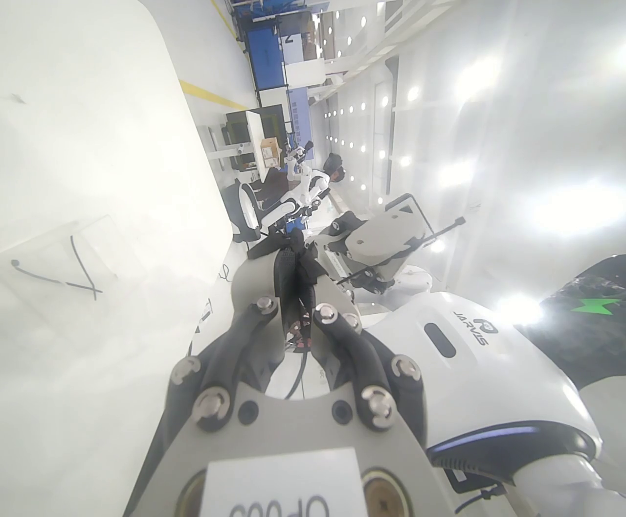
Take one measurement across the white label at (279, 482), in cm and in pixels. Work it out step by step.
Actual size ≈ 3.4 cm
Edges: (205, 482), (360, 482)
Size in pixels = 360 − 205 = 155 px
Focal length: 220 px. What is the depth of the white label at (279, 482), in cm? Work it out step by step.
Distance from the camera = focal length × actual size ÷ size in pixels = 220 × 3.4 ÷ 155 = 4.8 cm
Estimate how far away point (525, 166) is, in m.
3.090
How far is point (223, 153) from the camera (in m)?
2.059
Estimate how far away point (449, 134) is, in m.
3.994
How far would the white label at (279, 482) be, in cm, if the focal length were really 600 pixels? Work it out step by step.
Distance from the camera = focal length × actual size ÷ size in pixels = 600 × 3.4 ÷ 155 = 13.2 cm
